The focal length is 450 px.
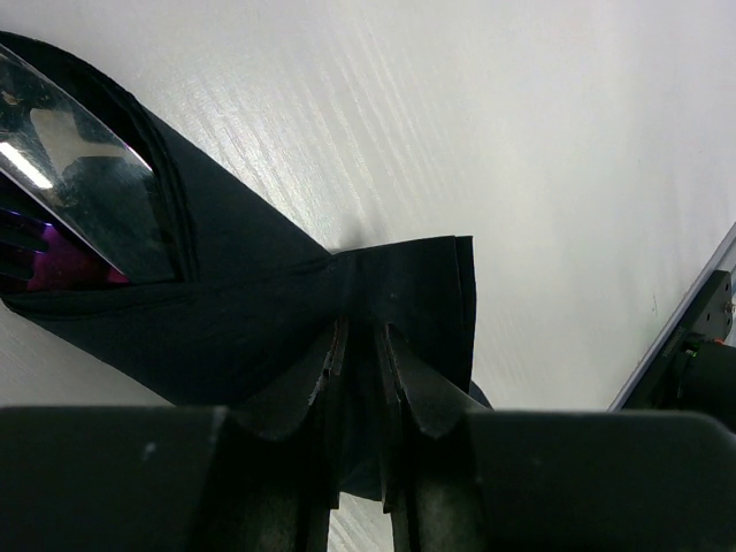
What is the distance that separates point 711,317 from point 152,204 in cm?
42.4

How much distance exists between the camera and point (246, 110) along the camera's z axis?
0.129 m

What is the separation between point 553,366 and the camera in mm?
253

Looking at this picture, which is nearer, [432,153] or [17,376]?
[17,376]

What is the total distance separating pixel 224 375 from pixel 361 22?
120 millimetres

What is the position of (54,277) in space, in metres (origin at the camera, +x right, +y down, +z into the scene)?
(-0.072, 0.000, 0.102)

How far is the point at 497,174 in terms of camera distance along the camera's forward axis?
0.198 meters

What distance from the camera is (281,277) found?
5.44 inches

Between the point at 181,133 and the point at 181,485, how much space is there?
11.0 centimetres

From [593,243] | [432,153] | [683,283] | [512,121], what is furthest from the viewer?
[683,283]

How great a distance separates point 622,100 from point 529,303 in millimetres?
130

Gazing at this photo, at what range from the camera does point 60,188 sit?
0.099 m

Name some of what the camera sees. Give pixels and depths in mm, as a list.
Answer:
- shiny utensil (75,173): 101 mm
- paper napkin (253,299): 133 mm
- tabletop (518,138): 203 mm

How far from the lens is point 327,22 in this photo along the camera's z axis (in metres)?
0.140

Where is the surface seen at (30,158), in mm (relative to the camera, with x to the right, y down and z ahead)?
(-72, -26, 95)

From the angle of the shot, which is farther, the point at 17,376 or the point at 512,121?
the point at 512,121

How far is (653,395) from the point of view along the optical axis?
322 millimetres

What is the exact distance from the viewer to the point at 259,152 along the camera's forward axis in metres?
0.134
